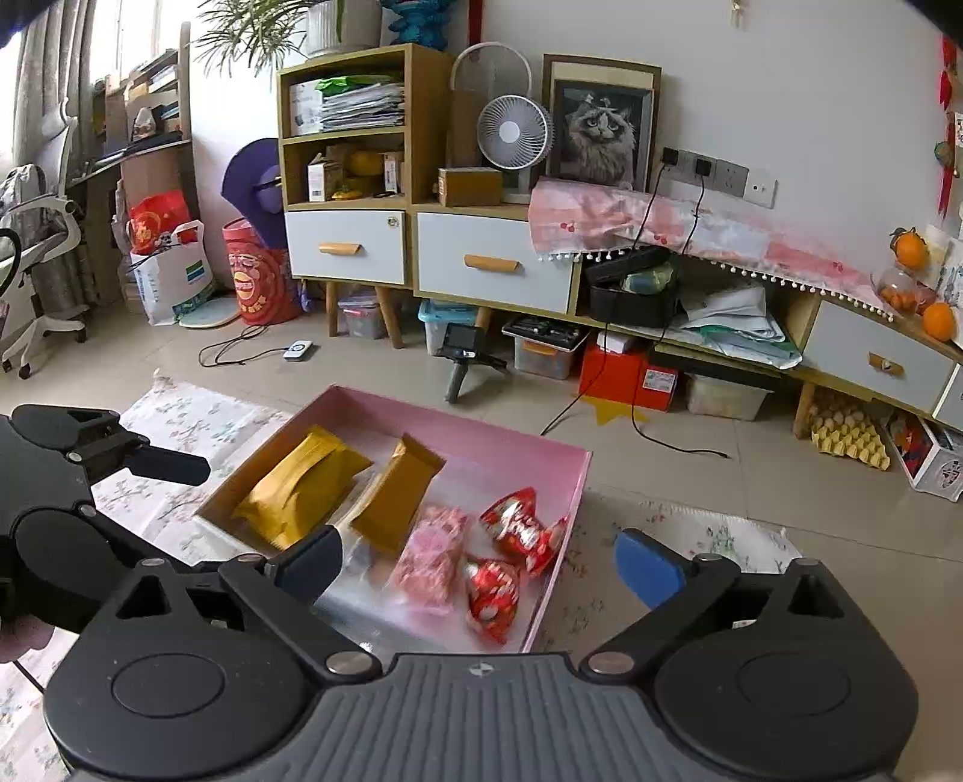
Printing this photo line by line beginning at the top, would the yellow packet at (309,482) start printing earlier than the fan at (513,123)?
No

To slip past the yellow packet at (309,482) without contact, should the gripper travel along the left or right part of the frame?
Right

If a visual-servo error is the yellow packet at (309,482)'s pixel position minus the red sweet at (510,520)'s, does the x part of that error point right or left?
Left

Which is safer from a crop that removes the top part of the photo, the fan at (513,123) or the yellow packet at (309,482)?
The yellow packet

